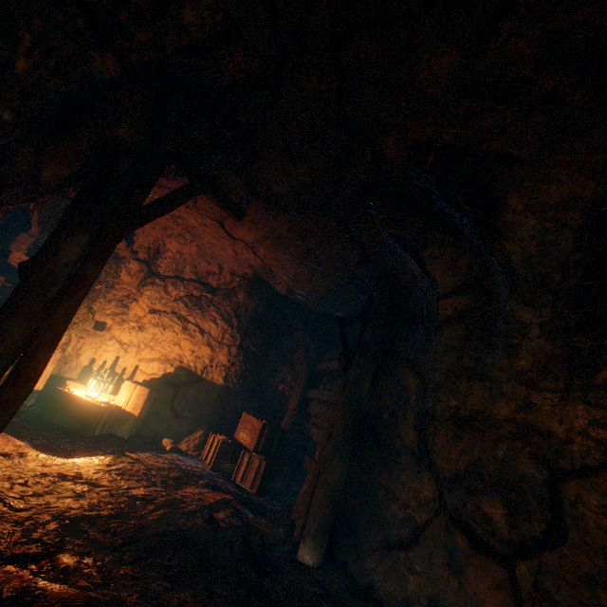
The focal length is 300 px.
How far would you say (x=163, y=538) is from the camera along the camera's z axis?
11.2 ft

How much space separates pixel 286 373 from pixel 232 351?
5.37 feet

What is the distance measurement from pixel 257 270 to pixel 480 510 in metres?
6.35

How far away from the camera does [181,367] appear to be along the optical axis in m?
7.75

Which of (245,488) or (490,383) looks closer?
(490,383)

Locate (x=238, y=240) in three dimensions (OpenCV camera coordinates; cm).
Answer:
(-131, -128, 614)

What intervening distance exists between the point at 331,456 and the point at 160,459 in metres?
3.18

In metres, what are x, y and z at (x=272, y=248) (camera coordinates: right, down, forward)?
(-0.61, -1.09, 6.04)

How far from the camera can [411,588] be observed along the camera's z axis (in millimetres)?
3527

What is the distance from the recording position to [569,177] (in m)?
2.57

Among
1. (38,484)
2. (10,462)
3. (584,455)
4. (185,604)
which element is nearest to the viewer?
(584,455)

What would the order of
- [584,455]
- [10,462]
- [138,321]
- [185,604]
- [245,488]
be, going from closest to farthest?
[584,455] → [185,604] → [10,462] → [245,488] → [138,321]

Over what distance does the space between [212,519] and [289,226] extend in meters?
4.37

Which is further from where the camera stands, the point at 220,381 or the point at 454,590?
the point at 220,381

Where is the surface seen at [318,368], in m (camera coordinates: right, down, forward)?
(0.38, 1.70, 7.93)

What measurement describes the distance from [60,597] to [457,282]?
4.68 m

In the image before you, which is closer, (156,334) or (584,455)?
(584,455)

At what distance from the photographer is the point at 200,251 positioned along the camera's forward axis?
25.0 feet

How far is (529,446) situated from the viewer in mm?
2592

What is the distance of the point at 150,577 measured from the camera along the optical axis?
289cm

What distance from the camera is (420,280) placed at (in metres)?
4.96

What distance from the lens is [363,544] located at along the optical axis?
169 inches

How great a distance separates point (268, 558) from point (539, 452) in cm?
353
